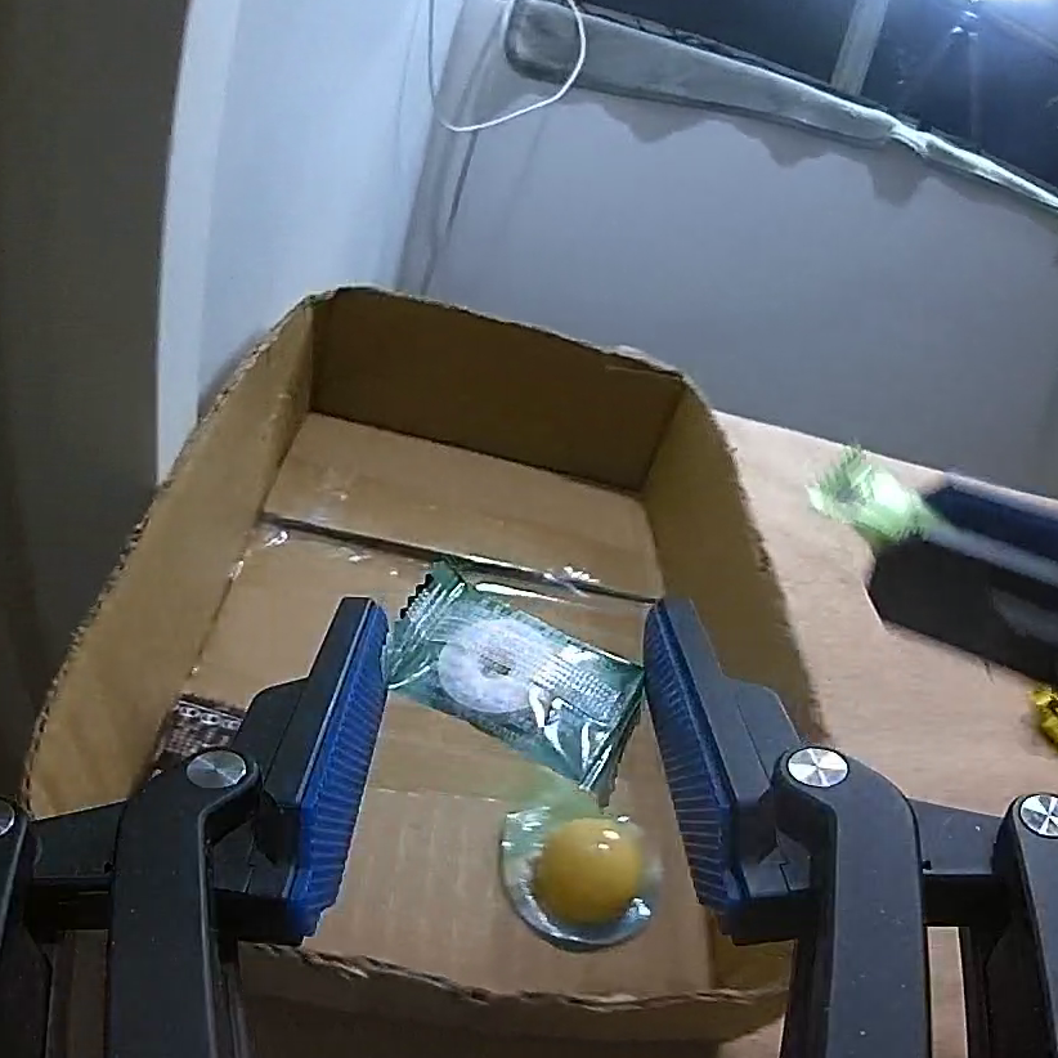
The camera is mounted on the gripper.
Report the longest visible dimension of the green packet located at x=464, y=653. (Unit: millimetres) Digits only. 39
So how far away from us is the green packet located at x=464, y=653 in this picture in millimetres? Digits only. 115
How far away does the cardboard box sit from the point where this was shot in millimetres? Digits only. 338
